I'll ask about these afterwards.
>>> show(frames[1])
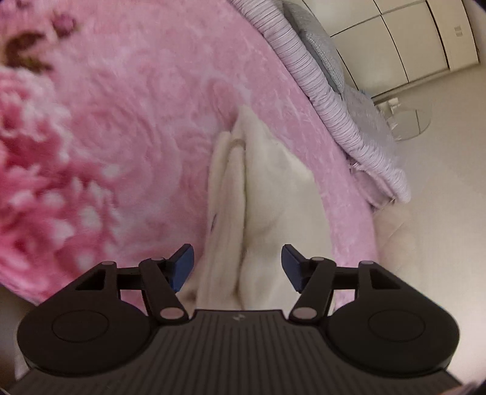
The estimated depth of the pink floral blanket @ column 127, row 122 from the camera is 18.2 centimetres.
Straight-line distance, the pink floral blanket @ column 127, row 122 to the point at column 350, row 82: 251.4 centimetres.
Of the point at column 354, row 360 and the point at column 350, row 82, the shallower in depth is the point at column 354, row 360.
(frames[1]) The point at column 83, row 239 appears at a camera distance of 12.6 centimetres.
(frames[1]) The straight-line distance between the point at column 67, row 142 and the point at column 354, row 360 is 19.7 centimetres.
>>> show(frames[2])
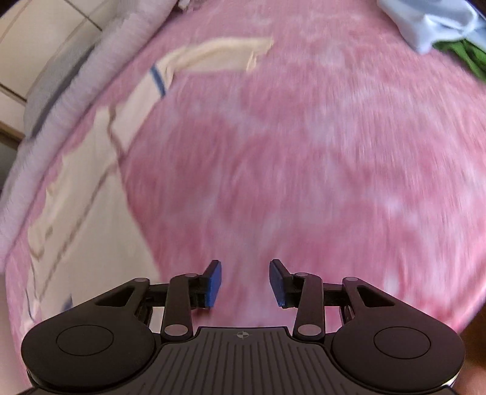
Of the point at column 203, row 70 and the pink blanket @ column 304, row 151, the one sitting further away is the point at column 203, row 70.
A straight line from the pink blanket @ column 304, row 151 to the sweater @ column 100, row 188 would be 31.8 centimetres long.
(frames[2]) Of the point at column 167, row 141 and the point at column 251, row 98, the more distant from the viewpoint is the point at column 167, row 141.
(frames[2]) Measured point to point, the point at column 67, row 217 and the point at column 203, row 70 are 38.3 centimetres apart.
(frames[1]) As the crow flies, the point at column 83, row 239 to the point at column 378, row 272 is 17.1 centimetres.
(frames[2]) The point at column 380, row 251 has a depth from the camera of 15.4 centimetres.
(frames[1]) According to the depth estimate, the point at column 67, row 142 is 13.0 centimetres from the camera.
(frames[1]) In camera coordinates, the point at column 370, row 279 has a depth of 7.8 centimetres.
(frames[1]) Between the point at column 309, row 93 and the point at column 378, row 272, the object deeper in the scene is the point at column 309, row 93.
